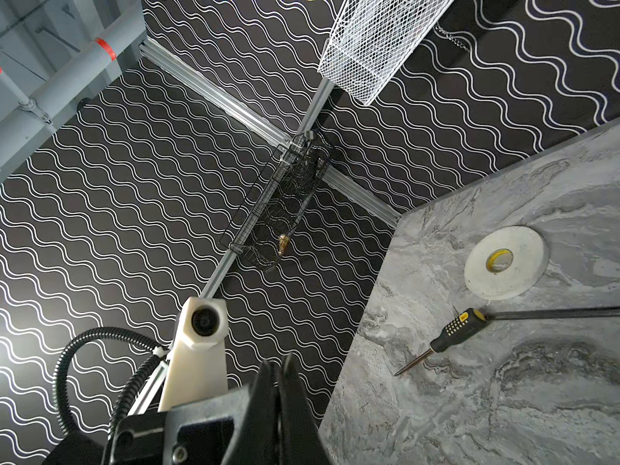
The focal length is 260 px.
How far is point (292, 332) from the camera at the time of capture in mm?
719

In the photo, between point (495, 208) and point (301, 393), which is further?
point (495, 208)

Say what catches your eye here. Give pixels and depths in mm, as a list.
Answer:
- white tape roll [504, 262]: 448 mm
- black-and-yellow screwdriver [450, 334]: 436 mm

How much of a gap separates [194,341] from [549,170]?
57.8 centimetres

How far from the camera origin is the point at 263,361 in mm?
674

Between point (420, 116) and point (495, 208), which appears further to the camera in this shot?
point (420, 116)

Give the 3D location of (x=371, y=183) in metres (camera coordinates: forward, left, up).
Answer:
(0.836, -0.183, 0.144)

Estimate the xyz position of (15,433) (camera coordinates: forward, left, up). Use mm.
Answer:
(459, 590, -380)

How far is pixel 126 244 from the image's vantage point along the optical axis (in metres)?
0.605

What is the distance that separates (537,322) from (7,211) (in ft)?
3.341

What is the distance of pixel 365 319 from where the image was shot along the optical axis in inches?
27.64

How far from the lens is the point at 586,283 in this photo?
34.9 cm

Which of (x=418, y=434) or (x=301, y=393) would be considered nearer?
(x=301, y=393)

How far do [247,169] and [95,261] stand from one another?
45.2 cm

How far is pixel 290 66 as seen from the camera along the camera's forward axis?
24.61 inches

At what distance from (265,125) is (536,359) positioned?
761 mm

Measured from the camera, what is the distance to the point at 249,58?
656mm

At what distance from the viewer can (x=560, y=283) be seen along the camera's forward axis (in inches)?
14.66
